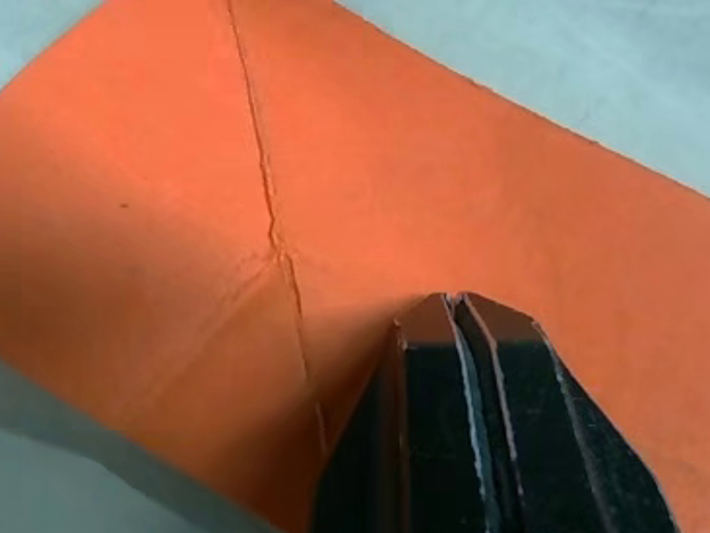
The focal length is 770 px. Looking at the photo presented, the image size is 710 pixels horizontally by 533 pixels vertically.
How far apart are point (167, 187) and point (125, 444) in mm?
34

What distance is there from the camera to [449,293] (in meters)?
0.10

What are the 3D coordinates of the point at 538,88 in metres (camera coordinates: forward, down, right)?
(0.129, -0.030, 0.031)

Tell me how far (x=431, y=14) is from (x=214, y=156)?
51 millimetres

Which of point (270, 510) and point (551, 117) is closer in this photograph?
point (270, 510)

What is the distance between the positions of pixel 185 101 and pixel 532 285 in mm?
55

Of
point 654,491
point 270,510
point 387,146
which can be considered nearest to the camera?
point 654,491

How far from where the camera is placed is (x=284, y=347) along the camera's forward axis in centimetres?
9.6

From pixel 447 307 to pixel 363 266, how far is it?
0.044 feet

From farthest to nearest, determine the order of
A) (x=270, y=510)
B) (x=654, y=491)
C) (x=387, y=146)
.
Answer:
1. (x=387, y=146)
2. (x=270, y=510)
3. (x=654, y=491)

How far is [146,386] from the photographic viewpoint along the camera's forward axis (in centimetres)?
9.2

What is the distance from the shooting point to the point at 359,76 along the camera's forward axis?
12.0cm

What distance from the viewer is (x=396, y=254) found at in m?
0.10

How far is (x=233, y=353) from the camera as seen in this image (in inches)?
3.74

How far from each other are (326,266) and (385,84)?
3.5 centimetres

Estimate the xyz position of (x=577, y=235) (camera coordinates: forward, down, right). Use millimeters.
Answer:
(110, -5, 33)

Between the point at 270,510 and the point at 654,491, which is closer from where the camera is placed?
the point at 654,491

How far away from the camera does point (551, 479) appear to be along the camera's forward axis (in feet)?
0.21

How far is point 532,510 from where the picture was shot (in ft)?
0.20

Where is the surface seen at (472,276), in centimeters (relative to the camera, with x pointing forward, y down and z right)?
(10.6, 0.1, 1.6)

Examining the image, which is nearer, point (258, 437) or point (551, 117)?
point (258, 437)

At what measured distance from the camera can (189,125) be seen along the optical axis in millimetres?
107
